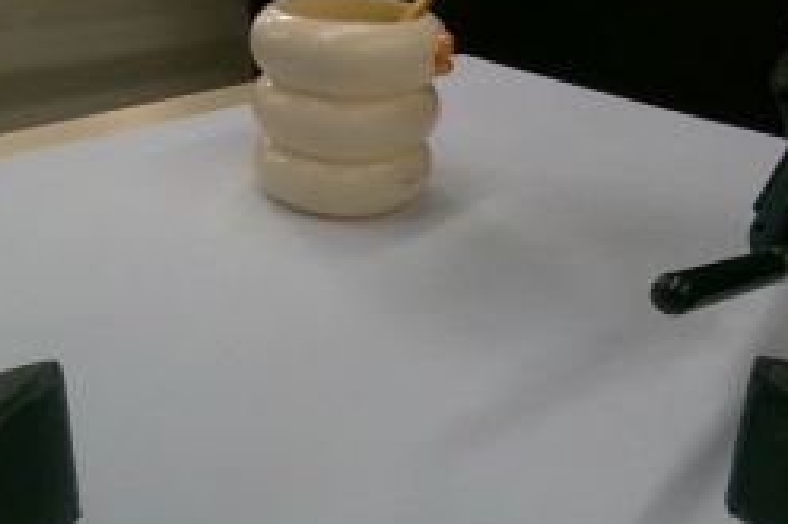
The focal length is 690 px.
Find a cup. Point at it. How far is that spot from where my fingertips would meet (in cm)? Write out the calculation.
Where the fingertips would meet: at (389, 386), depth ≈ 11.4 cm
Cup: at (351, 61), depth ≈ 32.4 cm
Ahead = object depth - fingertip depth = 32.4 - 11.4 = 21.0 cm
Right of the fingertips ≈ 0.0 cm
Down from the fingertips ≈ -13.9 cm
Total distance = sqrt(ahead^2 + right^2 + down^2) = sqrt(21.0^2 + 0.0^2 + (-13.9)^2) = 25.2 cm
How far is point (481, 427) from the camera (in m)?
0.247
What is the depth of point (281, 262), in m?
0.336
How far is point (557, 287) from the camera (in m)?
0.329
